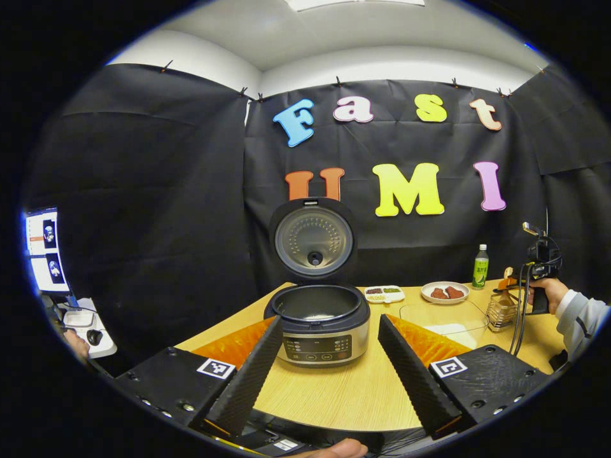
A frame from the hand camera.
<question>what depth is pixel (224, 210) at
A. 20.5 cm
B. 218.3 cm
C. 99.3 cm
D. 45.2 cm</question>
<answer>C</answer>
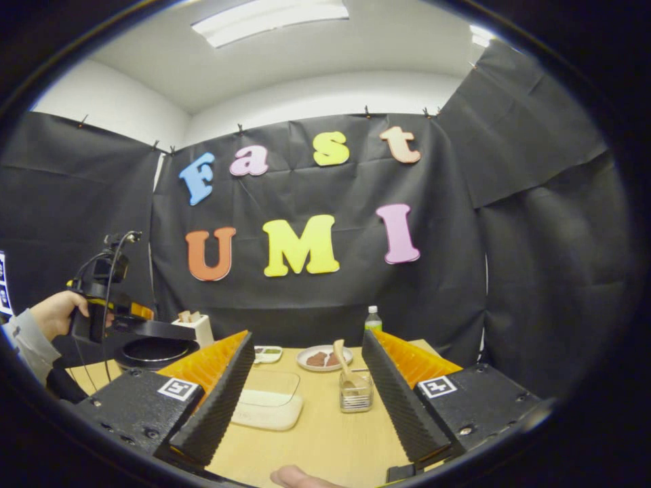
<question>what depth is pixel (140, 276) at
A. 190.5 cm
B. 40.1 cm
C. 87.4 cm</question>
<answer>C</answer>
